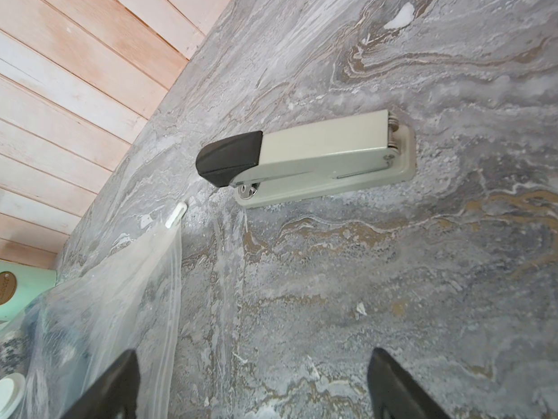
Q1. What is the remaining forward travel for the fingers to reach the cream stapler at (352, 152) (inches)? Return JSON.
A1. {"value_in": 4.1}

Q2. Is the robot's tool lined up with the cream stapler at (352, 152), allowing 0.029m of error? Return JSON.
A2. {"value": false}

